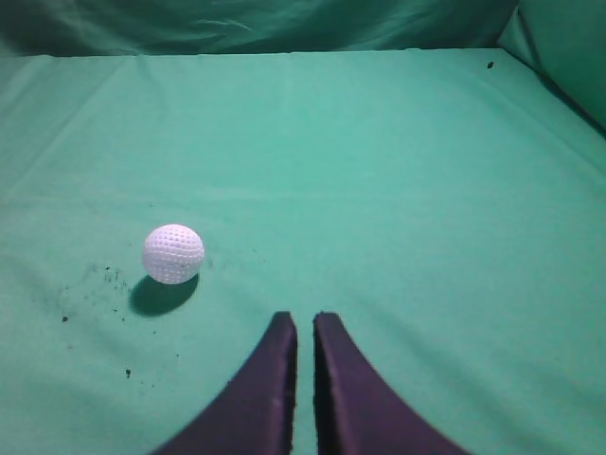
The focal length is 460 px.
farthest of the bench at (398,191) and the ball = bench
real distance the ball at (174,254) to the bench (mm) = 193
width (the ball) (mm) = 38
